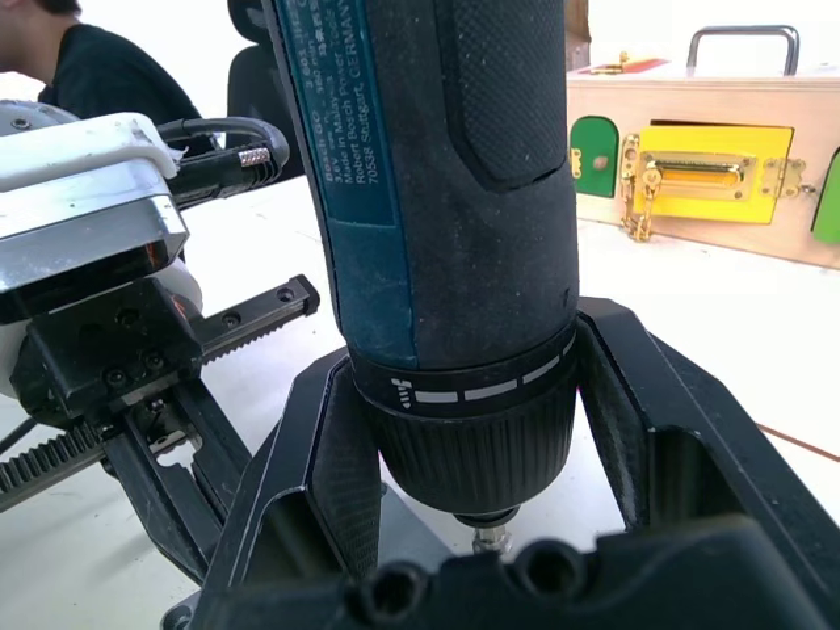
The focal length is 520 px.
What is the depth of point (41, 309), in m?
0.108
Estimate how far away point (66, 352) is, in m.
0.116
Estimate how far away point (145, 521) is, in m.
0.120
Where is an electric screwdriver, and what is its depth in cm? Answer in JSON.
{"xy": [429, 101], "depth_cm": 5.7}
